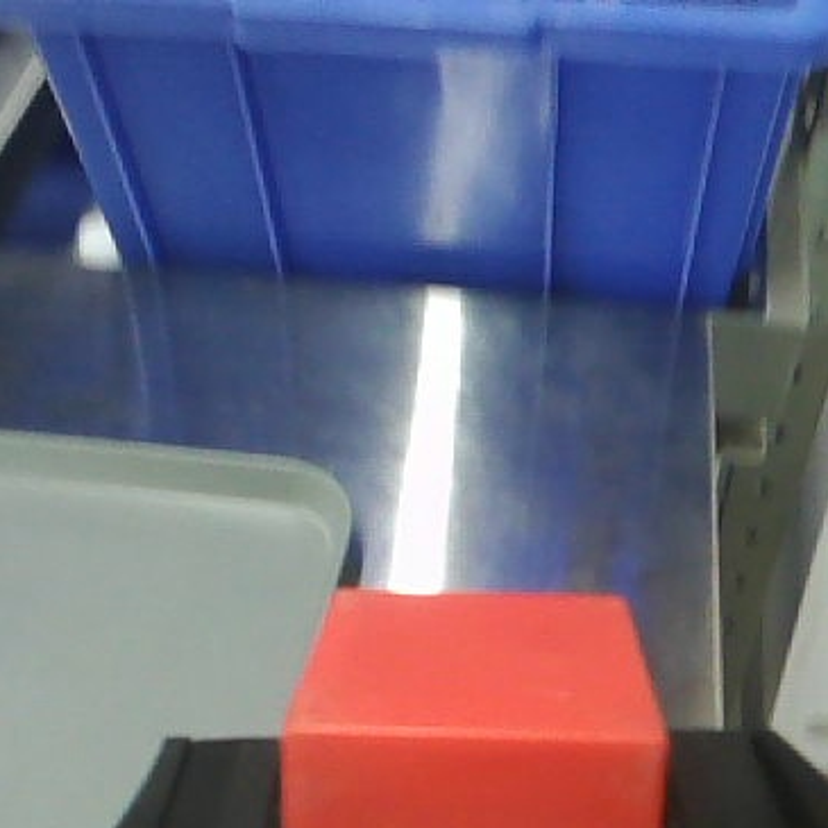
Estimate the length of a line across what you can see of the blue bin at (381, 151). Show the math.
True size ≈ 30.7 cm
Edge pixels: (80, 151), (779, 151)
Size in pixels = 779 − 80 = 699 px
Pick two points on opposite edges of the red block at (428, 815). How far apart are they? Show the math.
True size ≈ 3.4 cm
Edge pixels: (285, 809), (661, 827)
Size in pixels = √((661 − 285)² + (827 − 809)²) = 376 px
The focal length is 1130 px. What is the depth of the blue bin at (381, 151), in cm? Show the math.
Depth = focal length × true size ÷ size in pixels = 1130 × 30.7 ÷ 699 = 49.6 cm
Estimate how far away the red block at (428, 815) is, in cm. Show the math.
Depth = focal length × true size ÷ size in pixels = 1130 × 3.4 ÷ 376 = 10.2 cm
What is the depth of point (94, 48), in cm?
46.8
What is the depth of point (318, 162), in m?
0.498
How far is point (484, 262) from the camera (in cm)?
53.0
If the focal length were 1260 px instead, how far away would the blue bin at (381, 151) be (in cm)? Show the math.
Depth = focal length × true size ÷ size in pixels = 1260 × 30.7 ÷ 699 = 55.3 cm
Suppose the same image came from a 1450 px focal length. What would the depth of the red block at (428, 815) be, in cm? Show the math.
Depth = focal length × true size ÷ size in pixels = 1450 × 3.4 ÷ 376 = 13.1 cm
